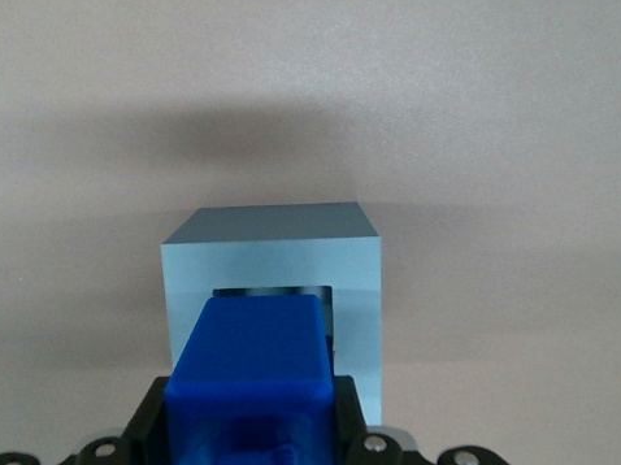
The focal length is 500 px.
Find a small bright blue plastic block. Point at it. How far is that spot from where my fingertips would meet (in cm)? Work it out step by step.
Where the fingertips would meet: at (257, 388), depth ≈ 15.5 cm
Small bright blue plastic block: at (250, 398), depth ≈ 13.2 cm
Ahead = object depth − fingertip depth = 13.2 − 15.5 = -2.3 cm
Right of the fingertips ≈ -0.1 cm
Down from the fingertips ≈ -0.5 cm
Distance = √(ahead² + right² + down²) = √((-2.3)² + (-0.1)² + (-0.5)²) = 2.4 cm
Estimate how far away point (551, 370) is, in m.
0.30
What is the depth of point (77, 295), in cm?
29.5
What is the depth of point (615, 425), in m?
0.30
